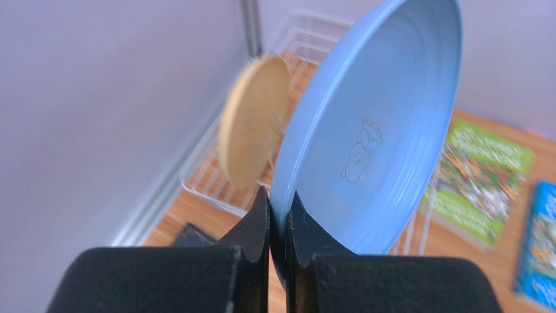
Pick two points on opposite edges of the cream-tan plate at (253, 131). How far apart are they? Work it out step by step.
Real size ≈ 18.6 cm
Edges: (232, 186), (276, 55)
Size in pixels = √((276 − 232)² + (186 − 55)²) = 138 px
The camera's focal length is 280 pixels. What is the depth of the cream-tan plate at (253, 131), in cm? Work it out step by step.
Depth = focal length × real size ÷ size in pixels = 280 × 18.6 ÷ 138 = 37.7 cm
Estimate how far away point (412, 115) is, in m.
0.21
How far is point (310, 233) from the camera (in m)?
0.09
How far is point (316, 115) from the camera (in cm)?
9.9
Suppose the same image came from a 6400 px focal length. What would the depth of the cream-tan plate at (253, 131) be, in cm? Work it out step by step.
Depth = focal length × real size ÷ size in pixels = 6400 × 18.6 ÷ 138 = 862.6 cm
